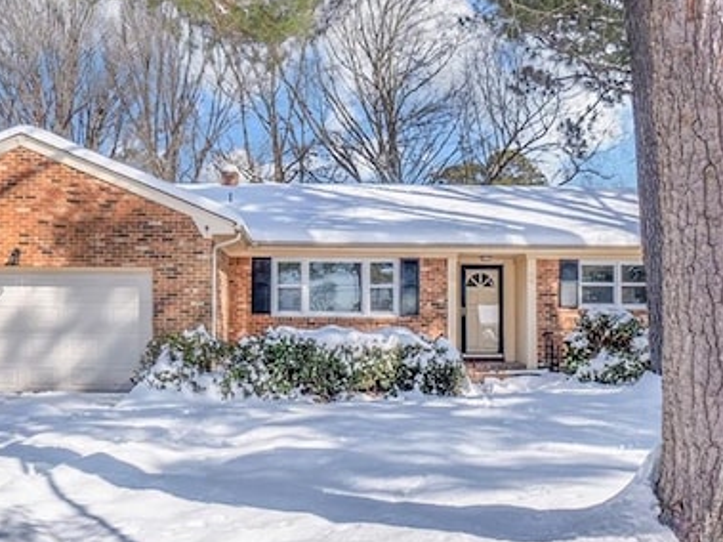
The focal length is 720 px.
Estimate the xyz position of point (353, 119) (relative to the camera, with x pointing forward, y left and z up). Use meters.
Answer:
(24.06, 0.26, 4.99)

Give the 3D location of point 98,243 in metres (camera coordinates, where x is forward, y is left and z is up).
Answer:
(11.17, 4.07, 0.42)

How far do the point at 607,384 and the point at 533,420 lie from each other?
3.98 metres

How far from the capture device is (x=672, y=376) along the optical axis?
140 inches

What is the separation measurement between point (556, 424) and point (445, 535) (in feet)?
12.1

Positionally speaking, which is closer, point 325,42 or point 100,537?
point 100,537

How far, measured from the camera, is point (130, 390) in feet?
35.4

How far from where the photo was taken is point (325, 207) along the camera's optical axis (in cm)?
1515

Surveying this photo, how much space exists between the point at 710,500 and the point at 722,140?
1.66 meters

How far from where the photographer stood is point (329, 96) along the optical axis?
2404 centimetres

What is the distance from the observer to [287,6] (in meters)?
7.72

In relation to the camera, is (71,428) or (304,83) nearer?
(71,428)

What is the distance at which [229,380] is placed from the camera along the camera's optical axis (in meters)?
9.70

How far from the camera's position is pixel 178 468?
5693mm

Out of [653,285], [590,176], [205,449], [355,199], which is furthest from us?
[590,176]

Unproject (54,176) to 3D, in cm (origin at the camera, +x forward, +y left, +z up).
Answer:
(1126, 477, 146)

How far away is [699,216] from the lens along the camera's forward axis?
340 cm

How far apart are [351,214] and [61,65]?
13.8 m

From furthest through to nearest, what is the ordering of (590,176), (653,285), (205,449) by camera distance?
(590,176), (653,285), (205,449)

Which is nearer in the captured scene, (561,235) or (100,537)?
(100,537)

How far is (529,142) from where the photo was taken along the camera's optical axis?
23.2 metres

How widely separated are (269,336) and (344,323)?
320cm

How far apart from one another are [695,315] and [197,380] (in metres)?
7.57
